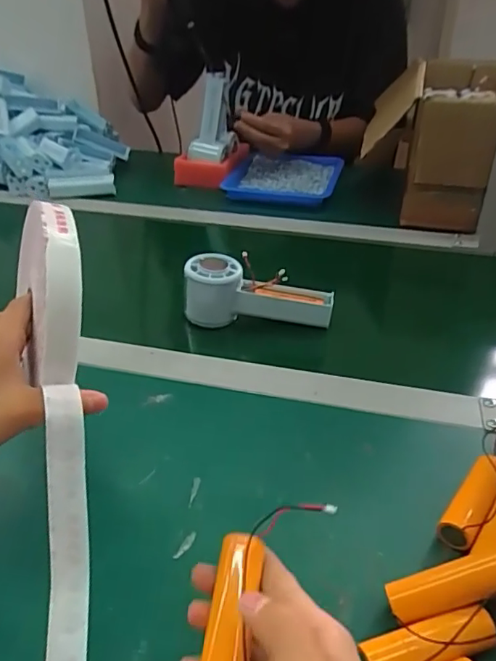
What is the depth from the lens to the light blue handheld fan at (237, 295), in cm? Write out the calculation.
Edge pixels: (184, 292), (334, 293)
True size across the line of sight ≈ 15.5 cm
Size in the image = √((334 − 184)² + (293 − 292)²) = 150 px
Focal length ≈ 530 px
Depth = focal length × true size / size in the image = 530 × 15.5 / 150 = 54.8 cm
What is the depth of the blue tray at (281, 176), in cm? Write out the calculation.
Edge pixels: (226, 176), (337, 182)
True size across the line of sight ≈ 18.8 cm
Size in the image = √((337 − 226)² + (182 − 176)²) = 111 px
Depth = focal length × true size / size in the image = 530 × 18.8 / 111 = 89.8 cm
